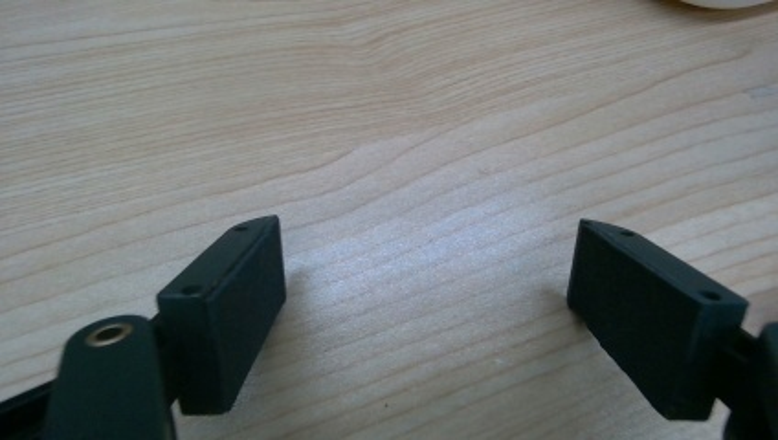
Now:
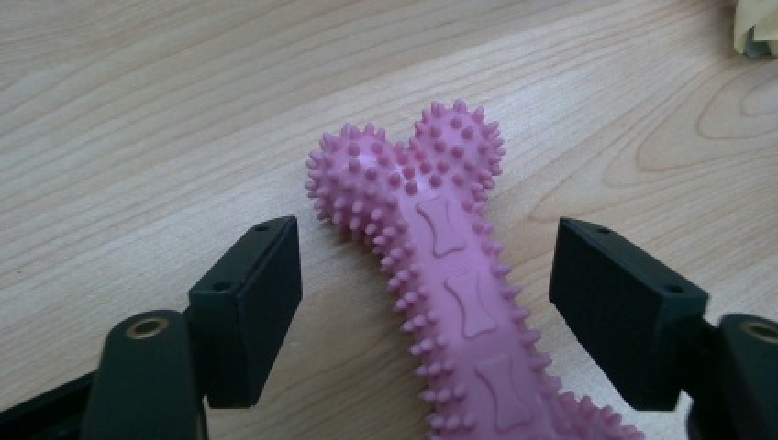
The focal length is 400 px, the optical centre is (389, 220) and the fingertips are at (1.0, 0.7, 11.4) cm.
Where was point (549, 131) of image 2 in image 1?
out of view
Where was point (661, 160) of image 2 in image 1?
out of view
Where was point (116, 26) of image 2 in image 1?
[448, 100]
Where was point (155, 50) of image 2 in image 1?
[497, 131]
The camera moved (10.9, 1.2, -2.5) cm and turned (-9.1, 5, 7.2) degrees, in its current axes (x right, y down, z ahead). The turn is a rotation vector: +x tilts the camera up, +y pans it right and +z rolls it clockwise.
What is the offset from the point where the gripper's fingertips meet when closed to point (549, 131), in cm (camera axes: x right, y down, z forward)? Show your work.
Match in image 1: out of view, so can't triangulate
Depth ≈ 14.4 cm
Right of the camera = (x − centre x) × depth ÷ focal length = (549 − 389) × 14.4 ÷ 400 = 5.8 cm
Down from the camera = (y − centre y) × depth ÷ focal length = (131 − 220) × 14.4 ÷ 400 = -3.2 cm
Offset = (right, down, depth) − fingertips = (5.8, -3.2, 14.4) − (1.0, 0.7, 11.4) = (4.8, -3.9, 3.0) cm
If I closed now, would that point be between the fingertips? no
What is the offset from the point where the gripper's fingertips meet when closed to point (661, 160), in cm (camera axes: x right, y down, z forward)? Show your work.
Match in image 1: out of view, so can't triangulate
Depth ≈ 14.2 cm
Right of the camera ≈ 9.8 cm
Down from the camera ≈ -2.2 cm
Offset = (right, down, depth) − fingertips = (9.8, -2.2, 14.2) − (1.0, 0.7, 11.4) = (8.8, -2.9, 2.8) cm
If I closed now, would that point be between the fingertips? no
